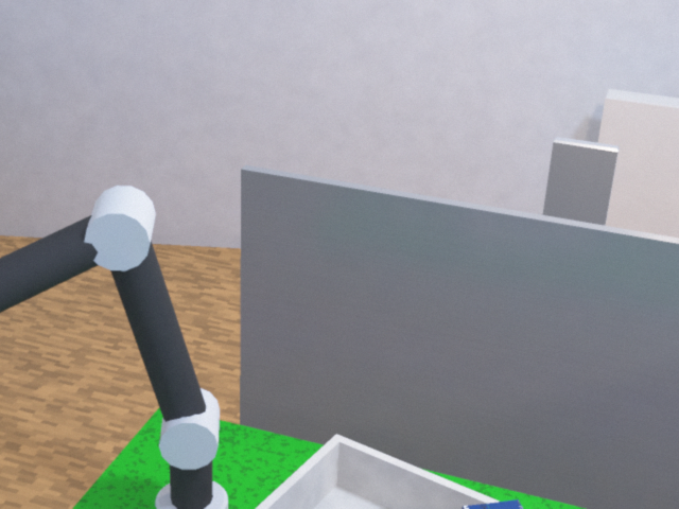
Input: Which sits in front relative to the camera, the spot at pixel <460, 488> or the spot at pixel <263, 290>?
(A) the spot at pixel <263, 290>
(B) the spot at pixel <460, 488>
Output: B
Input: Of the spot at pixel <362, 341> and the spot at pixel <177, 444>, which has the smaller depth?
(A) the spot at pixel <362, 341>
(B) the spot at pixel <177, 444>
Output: B
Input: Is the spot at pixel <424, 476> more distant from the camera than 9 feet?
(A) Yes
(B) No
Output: B
